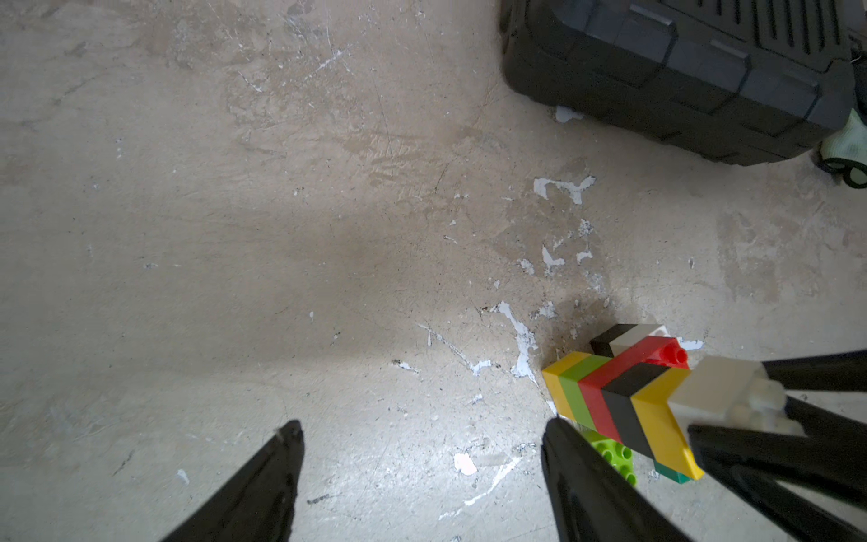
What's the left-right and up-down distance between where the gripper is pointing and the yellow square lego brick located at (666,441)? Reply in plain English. 10.3 cm to the right and 3.5 cm down in the gripper frame.
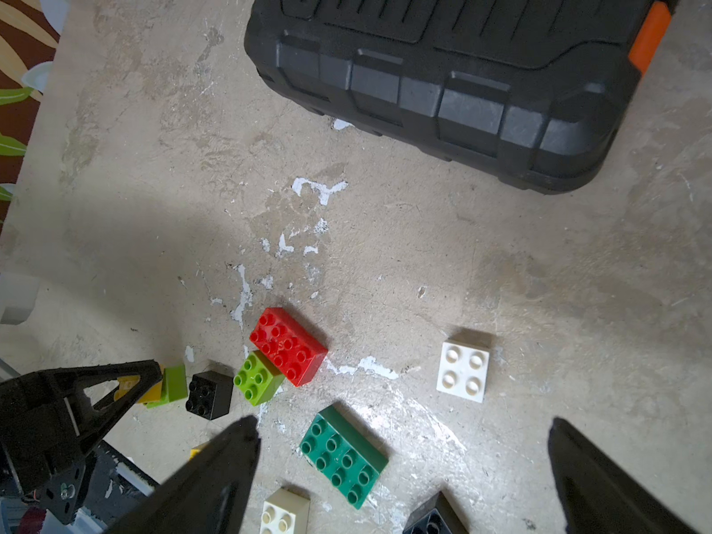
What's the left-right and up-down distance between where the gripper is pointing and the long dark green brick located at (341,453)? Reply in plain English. 4.4 cm to the left and 13.3 cm down in the gripper frame.
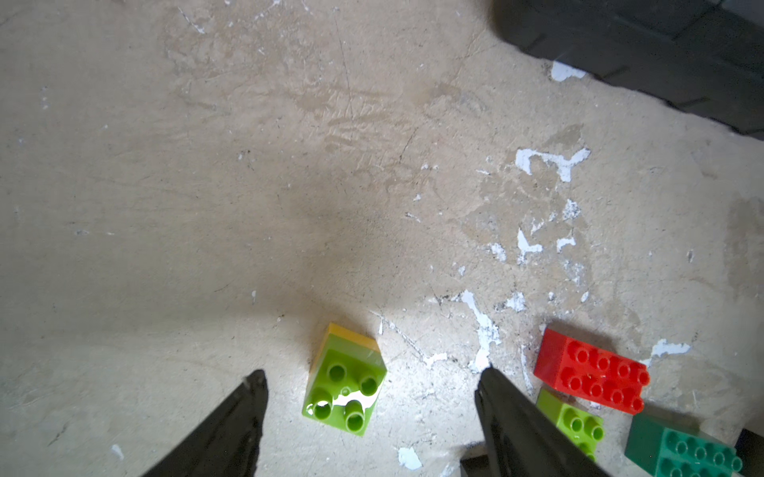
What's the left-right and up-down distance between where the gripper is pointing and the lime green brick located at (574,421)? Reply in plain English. 12.1 cm to the right and 8.3 cm down in the gripper frame.
